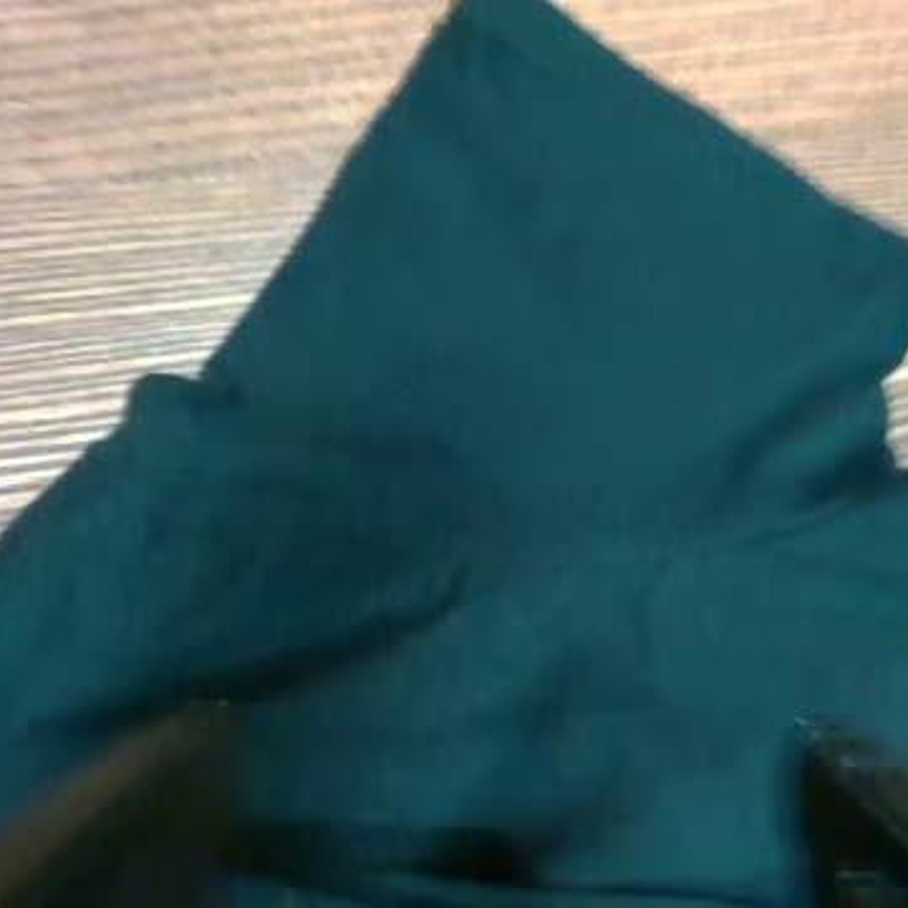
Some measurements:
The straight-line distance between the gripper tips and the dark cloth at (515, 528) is 103 millimeters.
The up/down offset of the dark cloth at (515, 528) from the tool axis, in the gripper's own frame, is 30 millimeters down.
